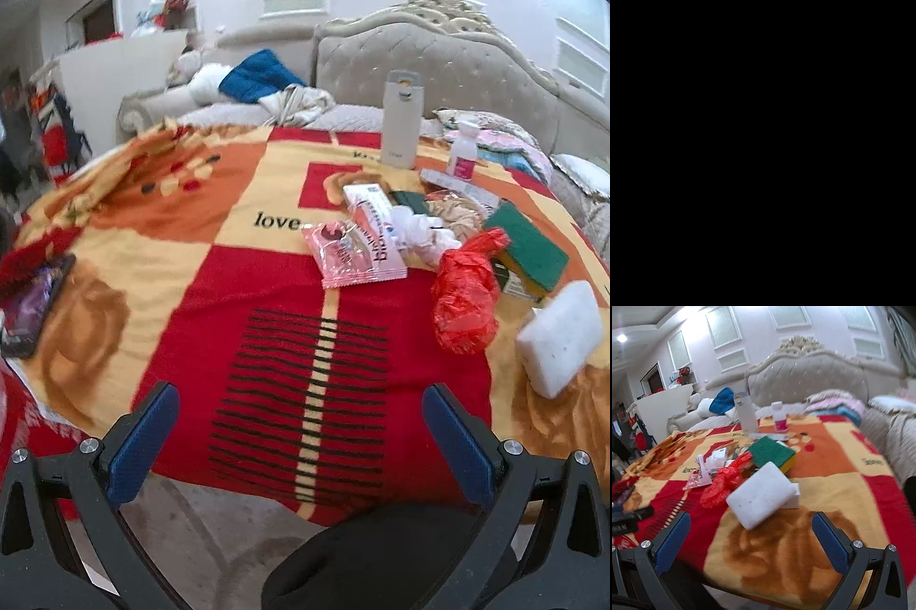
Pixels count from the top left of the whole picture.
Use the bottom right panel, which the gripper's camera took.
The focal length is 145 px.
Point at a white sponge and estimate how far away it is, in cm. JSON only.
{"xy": [762, 495], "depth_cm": 19.1}
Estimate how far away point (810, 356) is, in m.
1.16
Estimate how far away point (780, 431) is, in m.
0.50
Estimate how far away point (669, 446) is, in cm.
67.7
